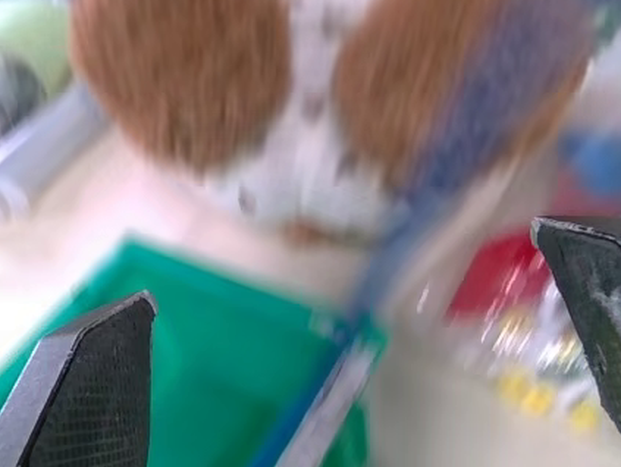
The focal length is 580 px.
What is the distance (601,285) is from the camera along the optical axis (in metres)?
0.084

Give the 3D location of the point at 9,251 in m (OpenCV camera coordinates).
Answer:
(-0.208, 0.013, 0.386)

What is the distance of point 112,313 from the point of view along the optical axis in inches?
3.42

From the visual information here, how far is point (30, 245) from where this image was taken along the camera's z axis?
388 mm

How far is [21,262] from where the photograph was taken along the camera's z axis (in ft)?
1.243

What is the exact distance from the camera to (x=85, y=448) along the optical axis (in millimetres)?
69

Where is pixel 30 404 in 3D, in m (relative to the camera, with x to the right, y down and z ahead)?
(-0.033, 0.020, 0.064)

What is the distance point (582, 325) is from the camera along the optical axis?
0.301 ft

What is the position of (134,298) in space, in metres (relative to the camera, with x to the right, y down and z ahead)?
(-0.031, 0.012, 0.100)

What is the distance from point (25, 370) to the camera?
0.071m

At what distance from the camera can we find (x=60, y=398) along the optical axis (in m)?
0.066

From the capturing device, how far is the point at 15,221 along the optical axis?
405 millimetres
